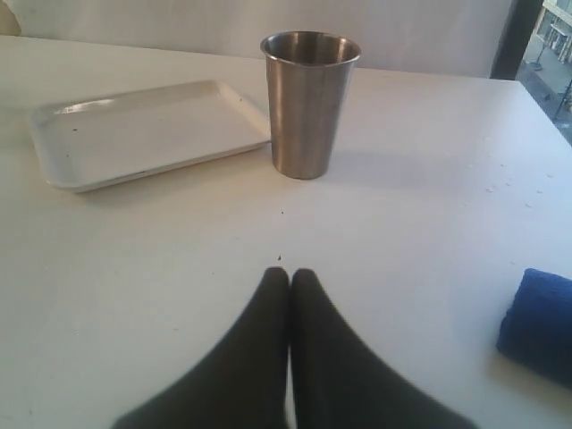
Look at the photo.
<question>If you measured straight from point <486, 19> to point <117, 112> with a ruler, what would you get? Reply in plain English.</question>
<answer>In the real scene, point <486, 19> and point <117, 112> are separated by 55.3cm, point to point.</answer>
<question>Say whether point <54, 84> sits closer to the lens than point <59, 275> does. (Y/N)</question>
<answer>N</answer>
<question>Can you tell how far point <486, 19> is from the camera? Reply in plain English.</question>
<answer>Seen from the camera, point <486, 19> lies at a depth of 67.3cm.</answer>
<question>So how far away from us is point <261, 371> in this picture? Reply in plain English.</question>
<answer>Point <261, 371> sits 7.0cm from the camera.</answer>
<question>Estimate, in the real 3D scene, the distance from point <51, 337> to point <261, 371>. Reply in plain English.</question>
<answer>The straight-line distance between point <51, 337> and point <261, 371> is 27.9cm.</answer>
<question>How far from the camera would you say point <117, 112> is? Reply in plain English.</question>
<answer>The scene depth at point <117, 112> is 56.1cm.</answer>
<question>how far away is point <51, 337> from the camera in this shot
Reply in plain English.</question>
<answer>The camera is separated from point <51, 337> by 29.5cm.</answer>
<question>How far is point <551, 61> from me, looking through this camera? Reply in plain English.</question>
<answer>The z-distance from the camera to point <551, 61> is 262.7cm.</answer>
